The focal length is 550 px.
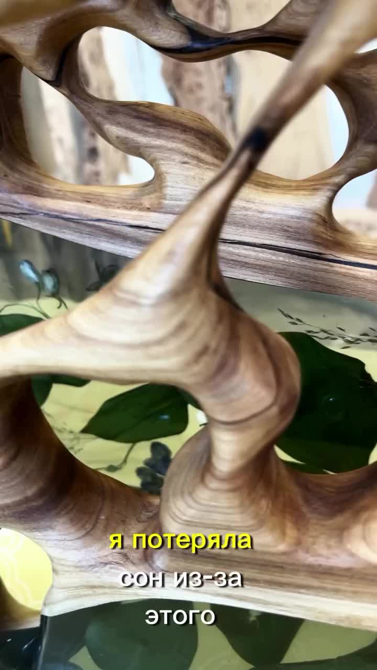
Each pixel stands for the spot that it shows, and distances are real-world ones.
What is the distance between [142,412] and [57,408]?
0.31 ft

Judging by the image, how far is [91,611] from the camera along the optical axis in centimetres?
33

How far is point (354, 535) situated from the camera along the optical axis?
0.24 meters

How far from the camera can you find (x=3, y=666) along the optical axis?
368 mm

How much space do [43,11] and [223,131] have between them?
0.56 m

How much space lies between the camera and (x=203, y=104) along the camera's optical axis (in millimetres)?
708

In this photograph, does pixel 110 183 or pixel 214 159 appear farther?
pixel 110 183

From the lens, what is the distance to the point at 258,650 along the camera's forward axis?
1.05ft

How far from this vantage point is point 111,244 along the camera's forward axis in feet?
1.17

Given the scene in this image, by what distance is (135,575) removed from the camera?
0.29m

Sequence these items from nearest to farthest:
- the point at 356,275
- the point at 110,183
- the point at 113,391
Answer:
the point at 356,275 < the point at 113,391 < the point at 110,183

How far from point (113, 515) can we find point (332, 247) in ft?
0.63

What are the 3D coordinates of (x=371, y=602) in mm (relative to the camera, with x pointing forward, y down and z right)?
(254, 125, 85)

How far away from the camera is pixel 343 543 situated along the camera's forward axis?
0.24 meters

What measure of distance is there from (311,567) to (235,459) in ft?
0.28

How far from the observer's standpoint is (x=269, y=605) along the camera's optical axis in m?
0.27

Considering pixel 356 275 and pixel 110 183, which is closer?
pixel 356 275

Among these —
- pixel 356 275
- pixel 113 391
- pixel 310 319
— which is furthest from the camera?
pixel 113 391

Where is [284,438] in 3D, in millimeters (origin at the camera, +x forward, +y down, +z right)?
(396, 75, 69)

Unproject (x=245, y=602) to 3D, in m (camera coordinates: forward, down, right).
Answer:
(0.27, 0.13, 0.03)

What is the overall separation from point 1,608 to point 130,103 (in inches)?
14.8

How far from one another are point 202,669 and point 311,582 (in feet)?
0.37

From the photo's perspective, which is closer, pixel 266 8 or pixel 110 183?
pixel 266 8
